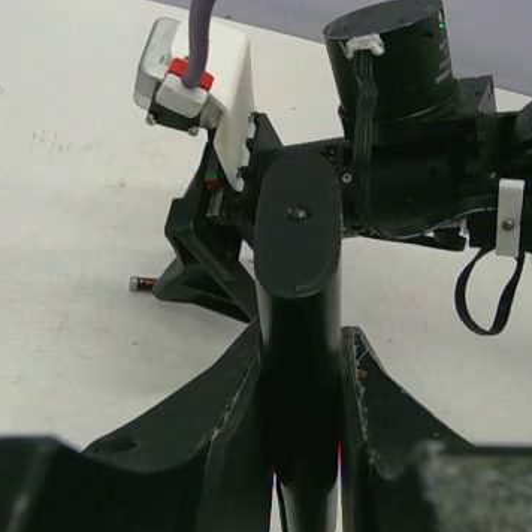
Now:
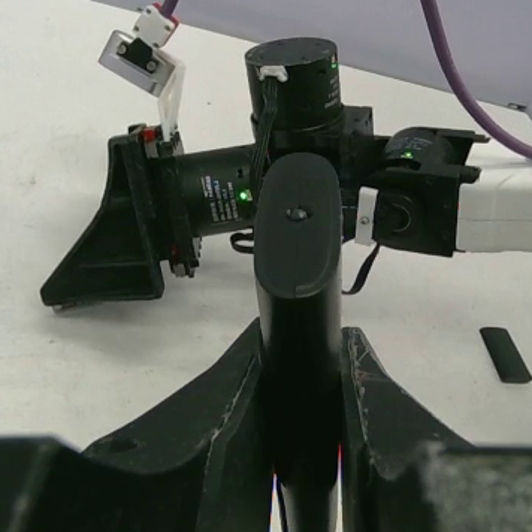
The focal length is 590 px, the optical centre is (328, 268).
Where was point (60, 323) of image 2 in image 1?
[143, 325]
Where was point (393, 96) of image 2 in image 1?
hidden
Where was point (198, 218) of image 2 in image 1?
hidden
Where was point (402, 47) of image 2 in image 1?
[492, 51]
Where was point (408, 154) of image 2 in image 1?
moved
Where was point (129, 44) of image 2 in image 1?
moved
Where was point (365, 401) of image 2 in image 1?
on the gripper
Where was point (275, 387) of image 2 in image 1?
on the gripper
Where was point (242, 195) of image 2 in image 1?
hidden
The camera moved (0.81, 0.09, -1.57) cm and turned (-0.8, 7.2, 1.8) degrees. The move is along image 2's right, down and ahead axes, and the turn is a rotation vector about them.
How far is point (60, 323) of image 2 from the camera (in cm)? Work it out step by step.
In image 1: (143, 325)
Lens distortion: small
With the camera's turn undone = (143, 325) rotated by (0.8, -7.2, -1.8) degrees = (60, 327)
Disparity in y = 327 - 323 = 4 px, too small to triangulate
Depth ≈ 40.4 cm
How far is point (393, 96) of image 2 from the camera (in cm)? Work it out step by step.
In image 1: hidden, so can't triangulate
Depth ≈ 83.7 cm
